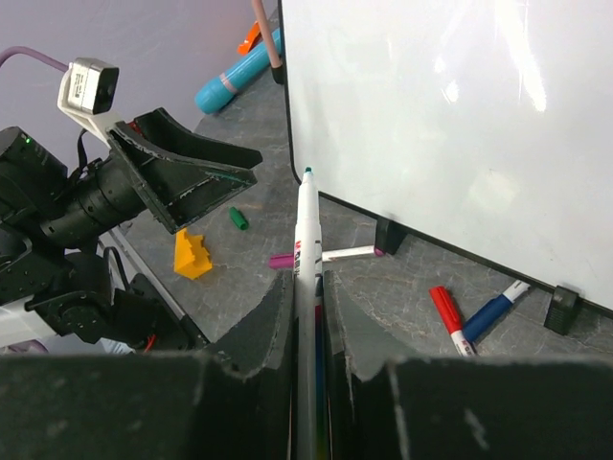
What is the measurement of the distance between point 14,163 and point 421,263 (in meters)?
0.35

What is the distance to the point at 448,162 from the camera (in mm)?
299

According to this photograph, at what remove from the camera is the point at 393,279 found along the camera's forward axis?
36.9 cm

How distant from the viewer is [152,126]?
0.42m

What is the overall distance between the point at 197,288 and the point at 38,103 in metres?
0.41

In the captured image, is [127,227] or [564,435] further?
[127,227]

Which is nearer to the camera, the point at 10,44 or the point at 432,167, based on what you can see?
the point at 432,167

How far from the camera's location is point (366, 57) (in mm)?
330

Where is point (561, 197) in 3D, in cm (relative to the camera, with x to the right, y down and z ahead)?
(15.2, -1.9, 24.2)

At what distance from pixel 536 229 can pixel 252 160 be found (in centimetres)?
28.9

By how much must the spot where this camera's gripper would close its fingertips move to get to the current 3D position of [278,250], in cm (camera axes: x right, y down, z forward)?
(-3.4, 0.6, 32.9)

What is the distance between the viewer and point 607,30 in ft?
0.65

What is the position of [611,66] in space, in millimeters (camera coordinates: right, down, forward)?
(153, -82, 202)

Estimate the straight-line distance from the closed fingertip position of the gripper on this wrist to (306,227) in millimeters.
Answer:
19

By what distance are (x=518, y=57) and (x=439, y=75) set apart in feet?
0.18

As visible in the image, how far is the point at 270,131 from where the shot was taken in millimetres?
592

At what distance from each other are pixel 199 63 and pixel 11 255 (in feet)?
1.70

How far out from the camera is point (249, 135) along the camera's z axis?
621mm

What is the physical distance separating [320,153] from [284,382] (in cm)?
35.1

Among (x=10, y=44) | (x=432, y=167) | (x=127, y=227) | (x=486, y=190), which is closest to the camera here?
(x=486, y=190)

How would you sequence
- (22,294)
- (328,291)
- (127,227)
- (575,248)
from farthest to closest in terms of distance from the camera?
1. (127,227)
2. (22,294)
3. (575,248)
4. (328,291)

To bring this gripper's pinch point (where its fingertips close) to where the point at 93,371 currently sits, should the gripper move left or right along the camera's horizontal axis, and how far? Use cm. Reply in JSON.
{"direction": "left", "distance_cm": 1.9}

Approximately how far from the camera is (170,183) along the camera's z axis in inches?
14.04

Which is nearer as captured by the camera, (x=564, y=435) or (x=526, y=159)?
(x=564, y=435)

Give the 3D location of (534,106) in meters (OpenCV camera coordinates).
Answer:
(0.134, -0.072, 0.238)

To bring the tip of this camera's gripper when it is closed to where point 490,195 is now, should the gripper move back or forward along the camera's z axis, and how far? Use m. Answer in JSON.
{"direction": "forward", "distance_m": 0.130}

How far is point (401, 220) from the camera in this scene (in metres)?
0.36
